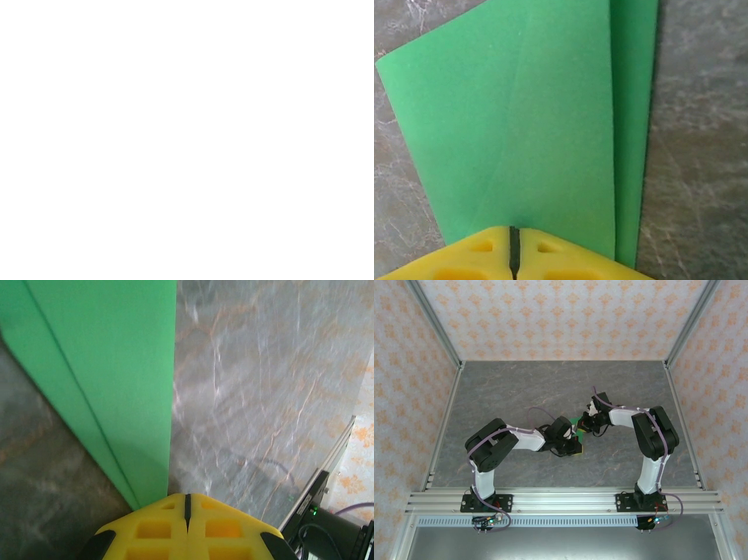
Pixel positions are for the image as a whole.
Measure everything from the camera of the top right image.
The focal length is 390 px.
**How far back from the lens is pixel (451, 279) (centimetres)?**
7.2 cm

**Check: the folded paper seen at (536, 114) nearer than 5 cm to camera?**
no

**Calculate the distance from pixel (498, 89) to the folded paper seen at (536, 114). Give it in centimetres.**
1.0 cm

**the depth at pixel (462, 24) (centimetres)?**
7.8 cm

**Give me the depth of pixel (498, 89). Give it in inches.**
3.1 in

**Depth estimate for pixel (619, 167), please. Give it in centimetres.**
6.9 cm

